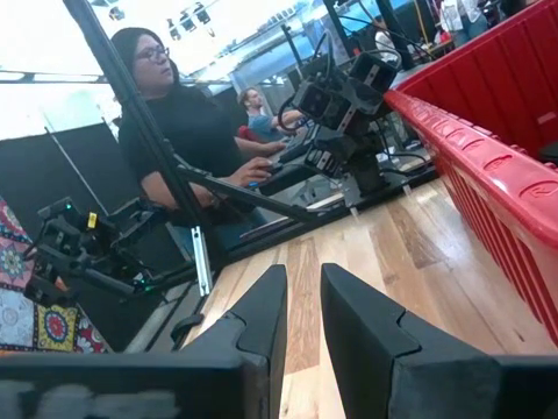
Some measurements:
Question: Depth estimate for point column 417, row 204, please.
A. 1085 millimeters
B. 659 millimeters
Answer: B

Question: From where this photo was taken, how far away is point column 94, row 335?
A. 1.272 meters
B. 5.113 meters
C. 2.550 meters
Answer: C

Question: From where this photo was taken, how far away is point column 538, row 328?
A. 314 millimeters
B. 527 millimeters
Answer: A

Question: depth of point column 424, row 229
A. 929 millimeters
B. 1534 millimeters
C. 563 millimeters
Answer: C

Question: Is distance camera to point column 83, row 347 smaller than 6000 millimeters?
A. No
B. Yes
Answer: B

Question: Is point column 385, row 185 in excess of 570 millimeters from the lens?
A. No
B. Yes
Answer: B

